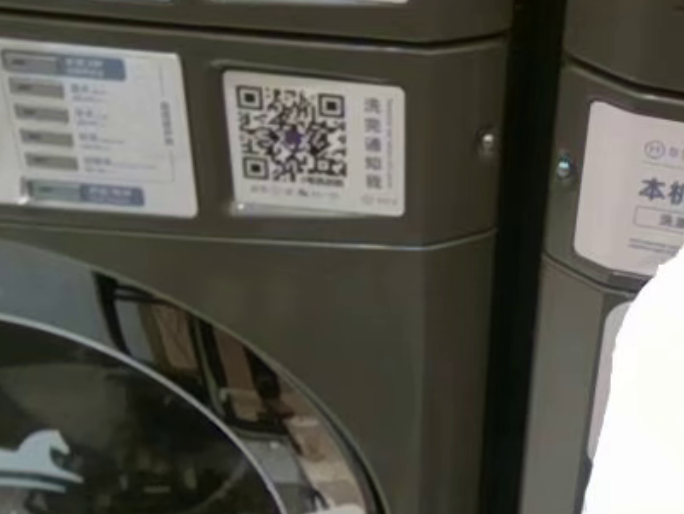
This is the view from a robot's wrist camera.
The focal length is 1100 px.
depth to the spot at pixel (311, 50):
63.8 cm
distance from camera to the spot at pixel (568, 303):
69.2 cm
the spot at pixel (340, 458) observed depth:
81.7 cm
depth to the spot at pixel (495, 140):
67.9 cm
